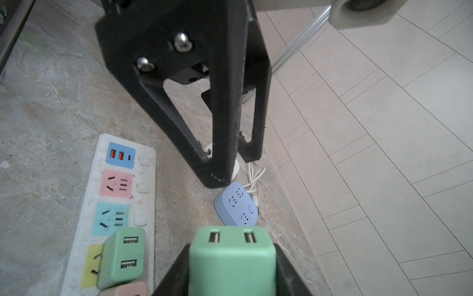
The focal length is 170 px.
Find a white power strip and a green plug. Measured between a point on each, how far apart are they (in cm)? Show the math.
White power strip: pixel (91, 233), depth: about 17.1 cm
Green plug: pixel (122, 262), depth: about 14.2 cm
Difference in the image plane: about 5.2 cm
Depth difference = 17.1 - 14.2 = 2.9 cm
Distance = sqrt(difference in the image plane^2 + depth difference^2) = sqrt(5.2^2 + 2.9^2) = 6.0 cm
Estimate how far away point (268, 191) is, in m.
0.561
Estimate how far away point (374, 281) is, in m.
0.485
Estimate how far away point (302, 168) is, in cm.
66.9
